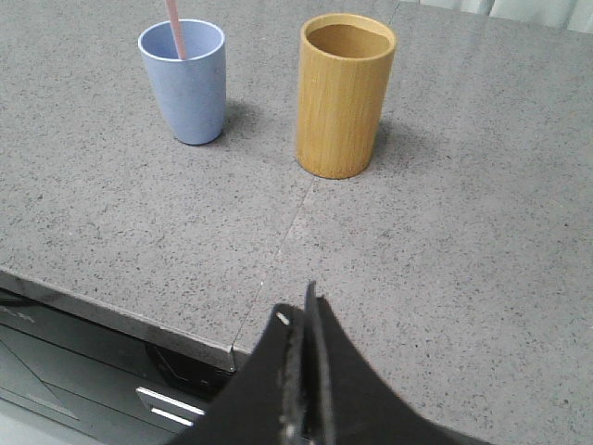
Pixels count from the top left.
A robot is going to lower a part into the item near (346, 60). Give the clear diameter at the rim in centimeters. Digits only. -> 7.7
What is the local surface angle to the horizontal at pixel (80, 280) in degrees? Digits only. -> 0
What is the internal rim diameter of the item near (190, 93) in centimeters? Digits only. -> 7.3
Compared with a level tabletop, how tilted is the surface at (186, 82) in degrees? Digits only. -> 84
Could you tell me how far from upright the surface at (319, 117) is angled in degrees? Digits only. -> 1
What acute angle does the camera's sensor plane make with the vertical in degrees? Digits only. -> 49
